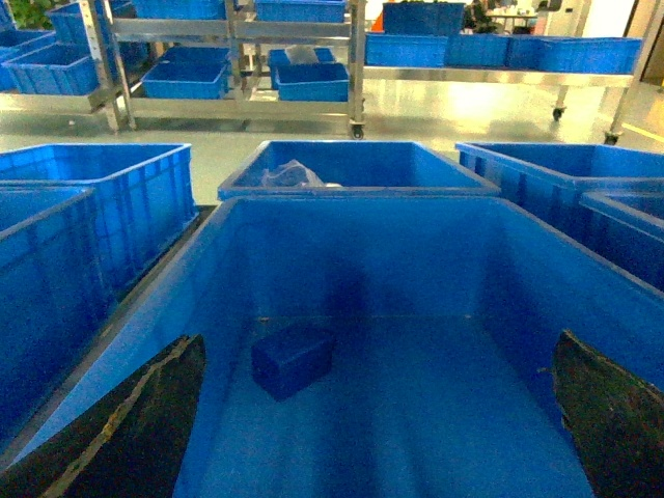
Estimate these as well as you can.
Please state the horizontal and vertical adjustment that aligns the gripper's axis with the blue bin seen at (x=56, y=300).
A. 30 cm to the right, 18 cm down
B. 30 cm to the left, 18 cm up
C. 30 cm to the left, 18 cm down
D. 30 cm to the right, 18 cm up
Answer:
C.
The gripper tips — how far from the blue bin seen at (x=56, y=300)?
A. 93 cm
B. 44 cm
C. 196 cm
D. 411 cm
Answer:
B.
